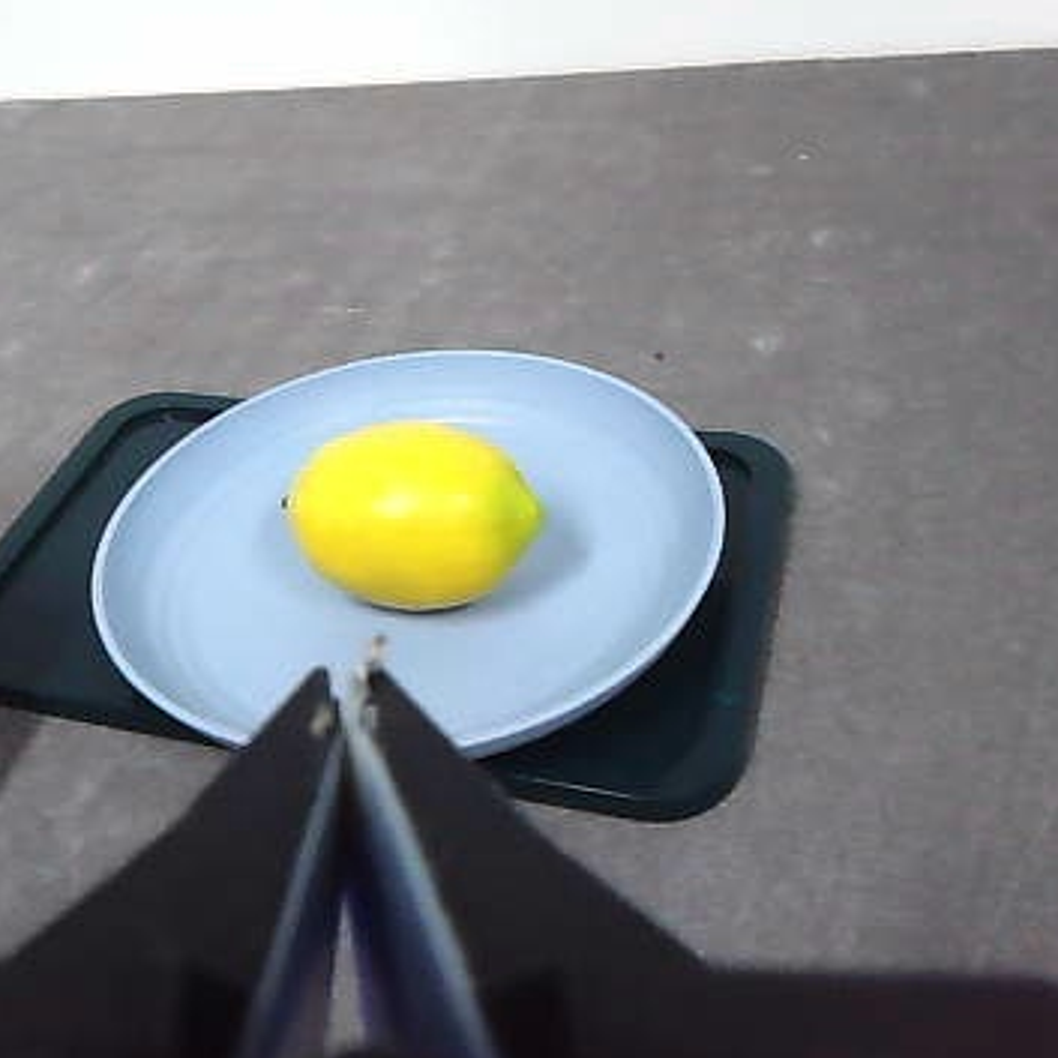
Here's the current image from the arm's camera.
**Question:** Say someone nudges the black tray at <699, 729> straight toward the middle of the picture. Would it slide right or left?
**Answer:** Left

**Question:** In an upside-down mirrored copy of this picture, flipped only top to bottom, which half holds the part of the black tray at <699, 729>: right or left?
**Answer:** Right

